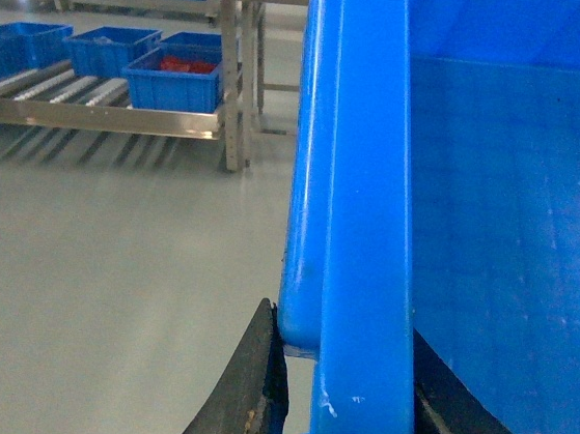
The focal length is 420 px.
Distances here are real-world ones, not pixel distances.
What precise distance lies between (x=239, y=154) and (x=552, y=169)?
165.4 centimetres

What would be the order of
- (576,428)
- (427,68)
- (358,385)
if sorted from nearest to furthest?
1. (358,385)
2. (576,428)
3. (427,68)

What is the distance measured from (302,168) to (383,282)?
2.8cm

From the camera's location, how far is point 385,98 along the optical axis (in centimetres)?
8.3

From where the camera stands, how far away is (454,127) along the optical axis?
0.894 ft

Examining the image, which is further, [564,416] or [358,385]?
[564,416]

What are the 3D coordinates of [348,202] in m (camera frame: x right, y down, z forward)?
(0.011, -0.003, 0.076)

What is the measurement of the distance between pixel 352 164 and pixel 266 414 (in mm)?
48

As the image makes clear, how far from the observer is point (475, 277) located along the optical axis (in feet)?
0.770

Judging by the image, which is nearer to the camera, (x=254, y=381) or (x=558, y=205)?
(x=254, y=381)

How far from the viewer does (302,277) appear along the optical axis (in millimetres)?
78

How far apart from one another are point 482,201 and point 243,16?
59.93 inches

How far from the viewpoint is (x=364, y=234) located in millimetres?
74

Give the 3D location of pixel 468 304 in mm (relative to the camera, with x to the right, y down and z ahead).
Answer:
(100, 49, 233)

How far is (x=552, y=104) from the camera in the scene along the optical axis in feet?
0.897

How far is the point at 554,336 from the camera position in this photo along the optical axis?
0.221 meters

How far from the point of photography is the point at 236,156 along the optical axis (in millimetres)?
1810
